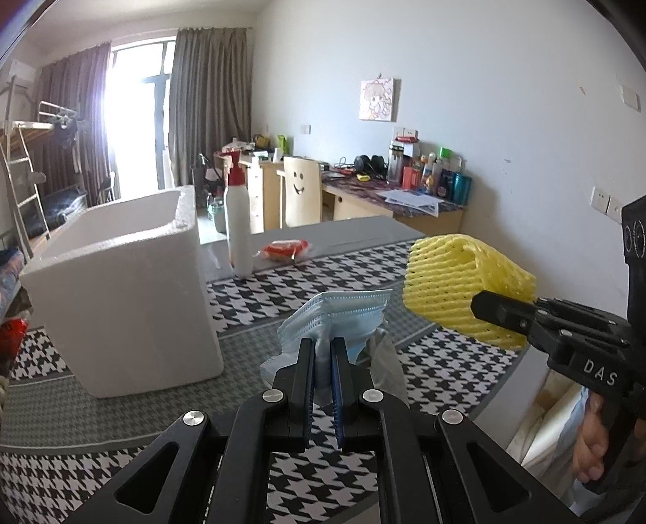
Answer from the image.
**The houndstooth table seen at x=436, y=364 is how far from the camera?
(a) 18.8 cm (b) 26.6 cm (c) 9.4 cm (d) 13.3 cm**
b

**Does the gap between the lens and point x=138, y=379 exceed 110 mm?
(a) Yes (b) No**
a

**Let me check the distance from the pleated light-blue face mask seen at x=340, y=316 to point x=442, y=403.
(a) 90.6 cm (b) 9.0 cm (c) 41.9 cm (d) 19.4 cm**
d

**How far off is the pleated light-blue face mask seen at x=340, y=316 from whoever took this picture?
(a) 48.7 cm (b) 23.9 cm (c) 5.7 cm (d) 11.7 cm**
d

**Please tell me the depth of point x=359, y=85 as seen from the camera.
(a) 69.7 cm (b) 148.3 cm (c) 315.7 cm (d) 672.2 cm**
b

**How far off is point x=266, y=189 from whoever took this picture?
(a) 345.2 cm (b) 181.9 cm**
b

